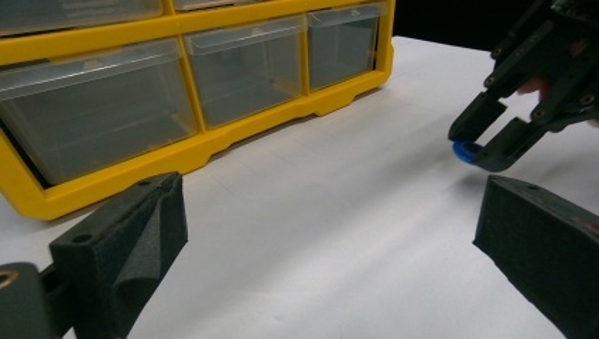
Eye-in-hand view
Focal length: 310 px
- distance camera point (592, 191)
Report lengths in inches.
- Along the camera's viewing axis, point (592, 191) is 9 in out.
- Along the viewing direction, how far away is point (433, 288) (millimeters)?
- The estimated depth of point (433, 288) from the camera is 159 mm.
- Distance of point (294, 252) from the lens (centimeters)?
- From the lens, point (294, 252) is about 19 cm away.
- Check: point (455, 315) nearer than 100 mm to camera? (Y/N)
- N
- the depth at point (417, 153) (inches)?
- The depth of point (417, 153) is 11 in.
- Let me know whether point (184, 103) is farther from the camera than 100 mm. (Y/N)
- Y
